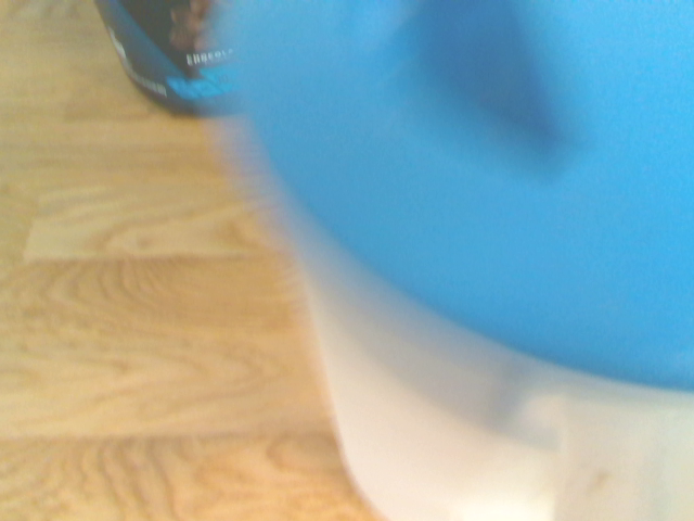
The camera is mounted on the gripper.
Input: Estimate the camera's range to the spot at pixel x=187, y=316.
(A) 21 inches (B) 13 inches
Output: B
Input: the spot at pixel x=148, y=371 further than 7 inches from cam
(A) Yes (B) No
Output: A
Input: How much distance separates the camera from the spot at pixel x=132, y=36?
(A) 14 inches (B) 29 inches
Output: A
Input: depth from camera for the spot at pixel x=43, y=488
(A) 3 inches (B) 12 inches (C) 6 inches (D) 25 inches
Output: B
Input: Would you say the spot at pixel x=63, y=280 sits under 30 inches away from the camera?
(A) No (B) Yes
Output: B
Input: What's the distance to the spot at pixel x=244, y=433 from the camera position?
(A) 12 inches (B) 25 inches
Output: A
